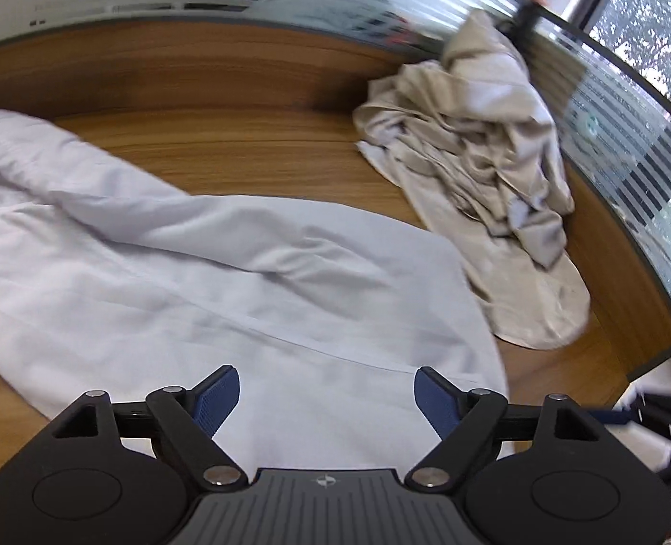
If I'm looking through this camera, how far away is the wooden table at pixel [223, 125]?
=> Somewhere near 43.6 centimetres.
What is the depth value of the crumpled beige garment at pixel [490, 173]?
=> About 46.3 centimetres from the camera.
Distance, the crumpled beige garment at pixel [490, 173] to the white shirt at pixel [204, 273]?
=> ~40.0 centimetres
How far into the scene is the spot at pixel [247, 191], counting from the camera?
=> That's 36.9 centimetres.
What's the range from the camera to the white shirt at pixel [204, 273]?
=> It's about 28.1 centimetres away.
